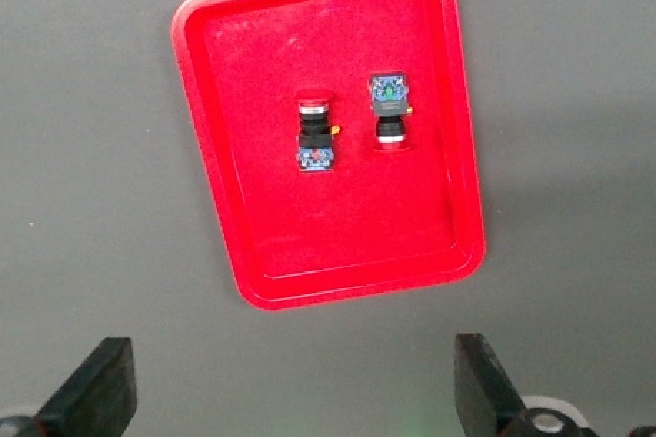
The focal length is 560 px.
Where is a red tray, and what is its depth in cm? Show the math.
Location: (386, 222)
Edges: (205, 161), (468, 108)
Size in pixels = √((468 - 205)² + (161 - 108)²) = 268 px
Actual size ≈ 26.4 cm
Distance = focal length × actual size / size in pixels = 560 × 26.4 / 268 = 55.2 cm
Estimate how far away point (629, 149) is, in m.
0.573
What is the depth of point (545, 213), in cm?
59.4
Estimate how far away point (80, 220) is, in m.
0.597
